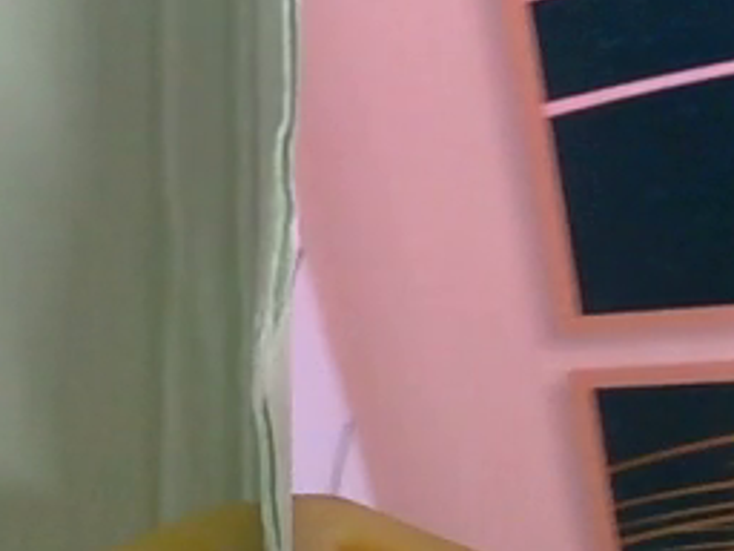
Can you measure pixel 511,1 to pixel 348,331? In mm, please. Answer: Looks like 184 mm.
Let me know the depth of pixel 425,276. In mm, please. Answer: Looks like 544 mm.
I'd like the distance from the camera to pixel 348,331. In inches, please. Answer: The depth is 22.1 in.
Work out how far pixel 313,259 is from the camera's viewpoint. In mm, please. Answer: Maybe 545 mm.
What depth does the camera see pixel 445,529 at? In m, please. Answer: Around 0.635 m.
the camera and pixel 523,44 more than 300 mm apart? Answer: yes
